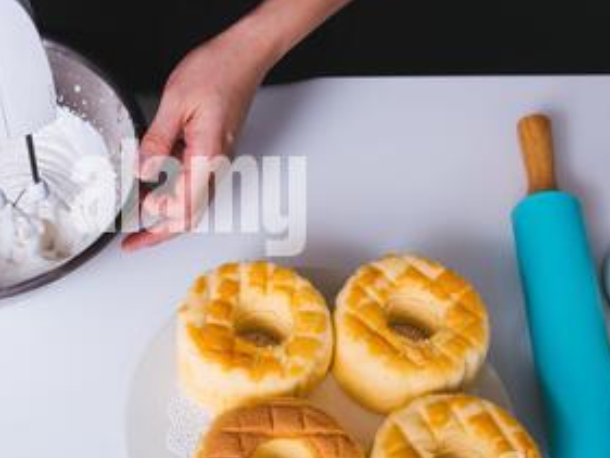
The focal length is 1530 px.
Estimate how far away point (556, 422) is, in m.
0.959
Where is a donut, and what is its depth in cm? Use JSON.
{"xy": [272, 456], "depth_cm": 92.7}
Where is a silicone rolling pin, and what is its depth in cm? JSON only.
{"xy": [569, 346], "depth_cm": 97.4}
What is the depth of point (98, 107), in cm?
109.7
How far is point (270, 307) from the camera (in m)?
0.975
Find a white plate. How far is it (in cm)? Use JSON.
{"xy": [187, 422], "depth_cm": 98.0}
